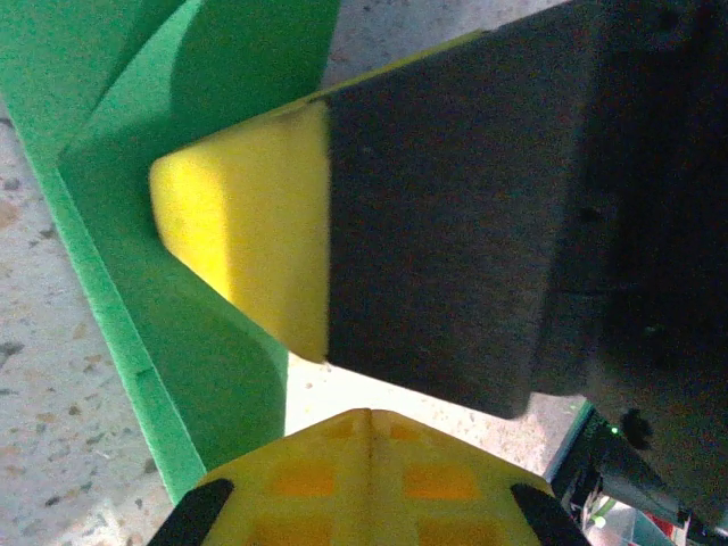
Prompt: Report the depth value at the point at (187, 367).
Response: 9.2cm.

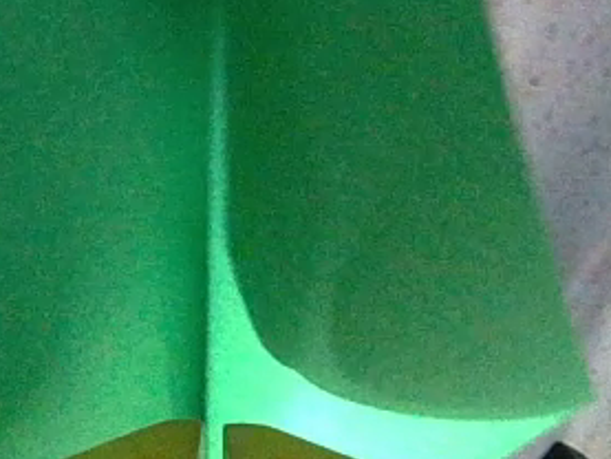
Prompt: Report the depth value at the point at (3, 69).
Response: 8.3cm.

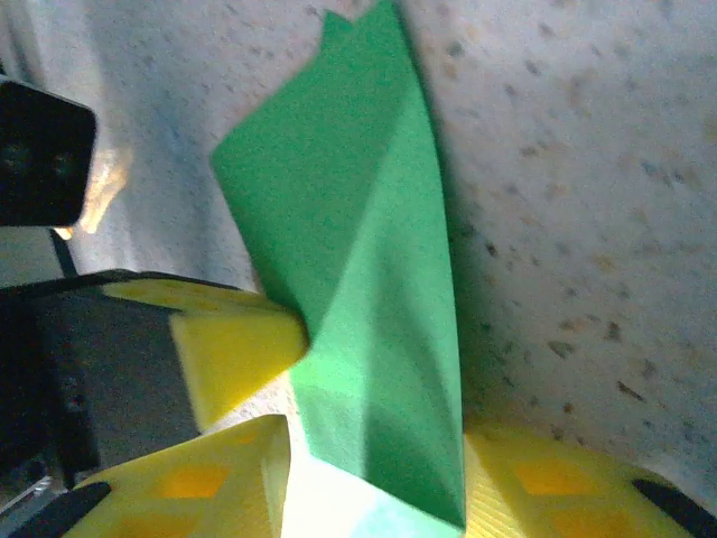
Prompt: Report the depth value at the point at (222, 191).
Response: 15.6cm.

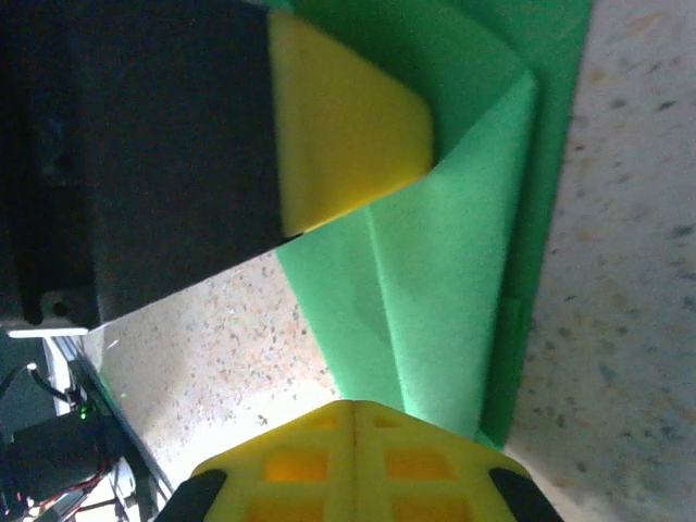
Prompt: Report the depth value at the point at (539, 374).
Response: 8.6cm.

